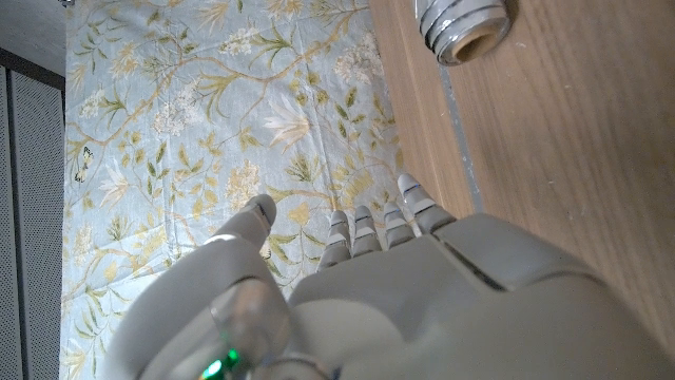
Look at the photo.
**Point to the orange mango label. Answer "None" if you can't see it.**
None

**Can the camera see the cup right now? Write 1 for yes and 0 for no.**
0

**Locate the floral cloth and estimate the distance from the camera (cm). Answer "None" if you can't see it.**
212,127, 52.1 cm

